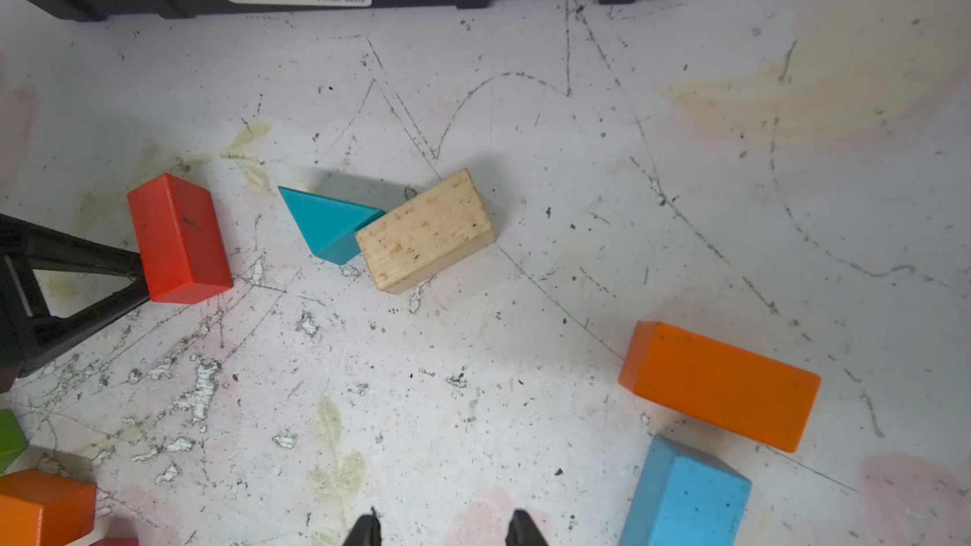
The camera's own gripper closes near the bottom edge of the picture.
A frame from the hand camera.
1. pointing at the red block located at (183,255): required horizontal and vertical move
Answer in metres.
left by 0.136, up by 0.023
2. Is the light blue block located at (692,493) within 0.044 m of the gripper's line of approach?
no
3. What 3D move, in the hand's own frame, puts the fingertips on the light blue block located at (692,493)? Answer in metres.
right by 0.099, down by 0.039, forward by 0.047
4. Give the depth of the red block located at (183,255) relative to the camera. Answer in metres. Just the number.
0.205
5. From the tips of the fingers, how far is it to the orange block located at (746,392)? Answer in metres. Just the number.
0.132
